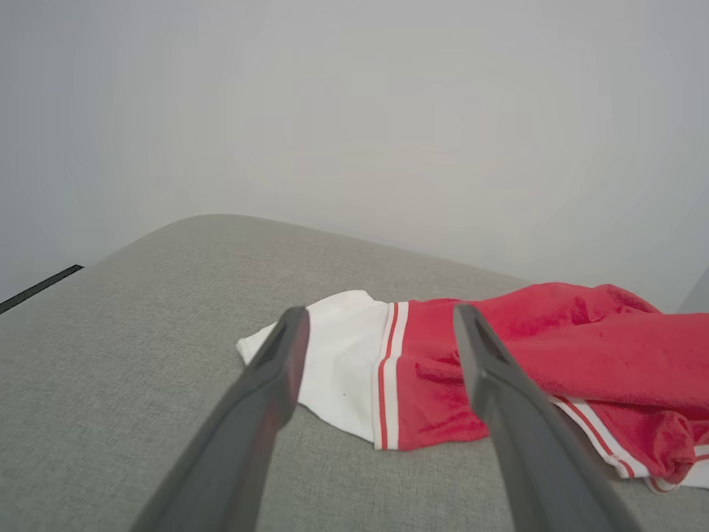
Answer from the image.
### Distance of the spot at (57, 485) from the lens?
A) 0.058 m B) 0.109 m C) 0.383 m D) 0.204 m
D

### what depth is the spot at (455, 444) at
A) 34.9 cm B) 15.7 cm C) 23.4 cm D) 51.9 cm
C

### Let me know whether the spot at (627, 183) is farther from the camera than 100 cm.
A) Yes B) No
B

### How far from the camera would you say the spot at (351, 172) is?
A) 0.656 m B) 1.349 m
A

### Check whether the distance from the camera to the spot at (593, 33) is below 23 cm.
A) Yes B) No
B

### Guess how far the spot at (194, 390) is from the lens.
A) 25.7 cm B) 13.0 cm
A

